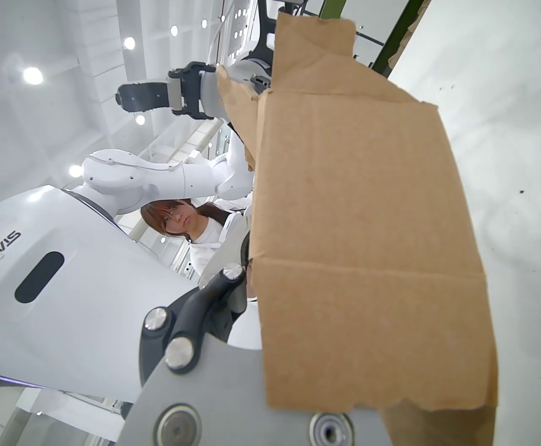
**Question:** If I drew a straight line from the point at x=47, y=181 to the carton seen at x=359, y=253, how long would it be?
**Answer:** about 4.963 metres

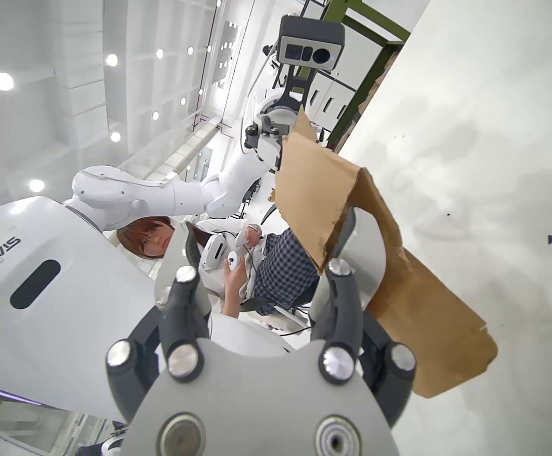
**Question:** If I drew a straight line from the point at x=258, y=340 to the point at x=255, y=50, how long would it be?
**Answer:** about 7.440 metres

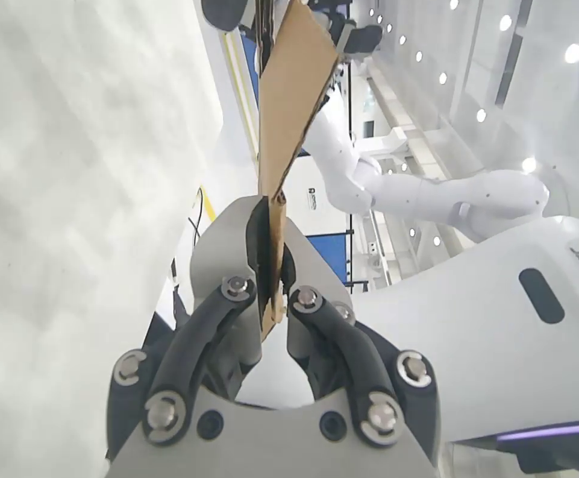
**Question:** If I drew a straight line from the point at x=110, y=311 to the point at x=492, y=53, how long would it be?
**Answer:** about 6.026 metres

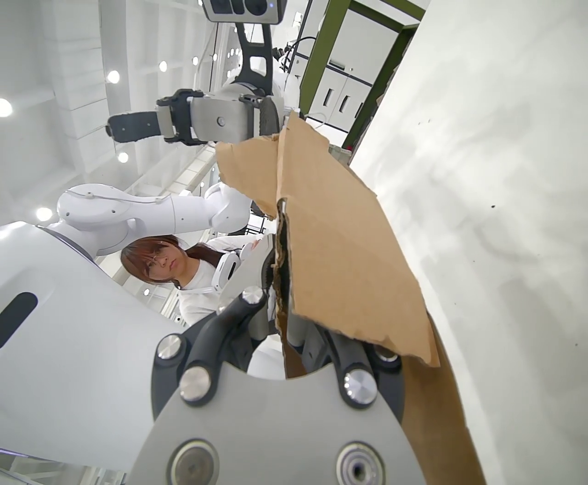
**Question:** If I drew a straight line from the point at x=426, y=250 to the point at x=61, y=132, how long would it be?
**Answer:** about 5.316 metres

